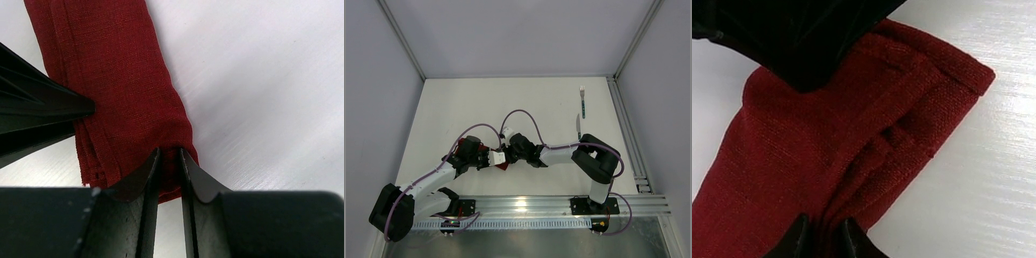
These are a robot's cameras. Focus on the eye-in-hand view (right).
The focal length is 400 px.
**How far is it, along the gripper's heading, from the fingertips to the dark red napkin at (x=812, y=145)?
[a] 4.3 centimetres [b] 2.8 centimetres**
b

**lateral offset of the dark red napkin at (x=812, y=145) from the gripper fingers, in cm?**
0.4 centimetres left.

